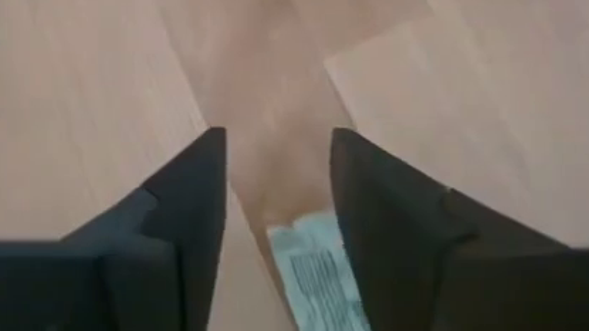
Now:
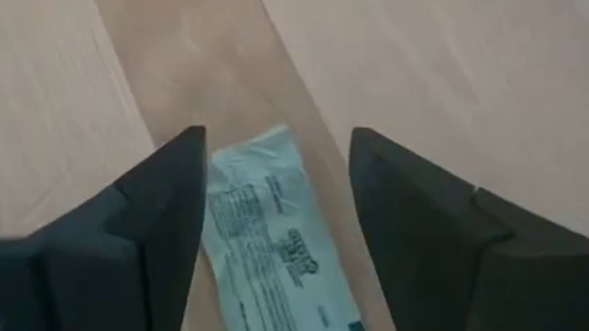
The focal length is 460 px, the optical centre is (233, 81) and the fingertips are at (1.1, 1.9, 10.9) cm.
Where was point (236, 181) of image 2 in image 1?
[315, 246]
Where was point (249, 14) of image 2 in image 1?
[320, 93]
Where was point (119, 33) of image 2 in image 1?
[208, 111]
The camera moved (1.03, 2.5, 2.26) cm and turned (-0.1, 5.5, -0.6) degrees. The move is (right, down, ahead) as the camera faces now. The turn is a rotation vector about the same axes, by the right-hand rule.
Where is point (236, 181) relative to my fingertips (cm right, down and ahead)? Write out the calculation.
Same point in image 1: (315, 246)
Lens distortion: small
With the camera's turn undone = (315, 246) rotated by (0.1, -5.5, 0.6) degrees = (268, 244)
Shift in y = 244 - 181 = 63 px
Pixels from centre = 244 - 81 = 163 px
Depth = (focal length * move down - pixels from centre * move ahead) / shift = (460 * 2.5 - 163 * 2.26) / 63 = (1150 - 368.38) / 63 = 781.62 / 63 = 12.4 cm
Right of the camera = (x - centre x) * depth / focal length = (236 - 233) * 12.4 / 460 = 0.1 cm
Down from the camera = (y - centre y) * depth / focal length = (181 - 81) * 12.4 / 460 = 2.7 cm
Offset = (right, down, depth) - fingertips = (0.1, 2.7, 12.4) - (1.1, 1.9, 10.9) = (-1.0, 0.8, 1.5) cm
Between the fingers? maybe
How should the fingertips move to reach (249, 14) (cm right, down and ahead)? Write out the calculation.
Same point in image 1: (320, 93)
Lens distortion: small
With the camera's turn undone = (320, 93) rotated by (0.1, -5.5, 0.6) degrees = (275, 93)
Shift in y = 93 - 14 = 79 px
Pixels from centre = 93 - 81 = 12 px
Depth = (focal length * move down - pixels from centre * move ahead) / shift = (460 * 2.5 - 12 * 2.26) / 79 = (1150 - 27.12) / 79 = 1122.88 / 79 = 14.2 cm
Right of the camera = (x - centre x) * depth / focal length = (249 - 233) * 14.2 / 460 = 0.5 cm
Down from the camera = (y - centre y) * depth / focal length = (14 - 81) * 14.2 / 460 = -2.1 cm
Offset = (right, down, depth) - fingertips = (0.5, -2.1, 14.2) - (1.1, 1.9, 10.9) = (-0.6, -4.0, 3.3) cm
Between the fingers? no
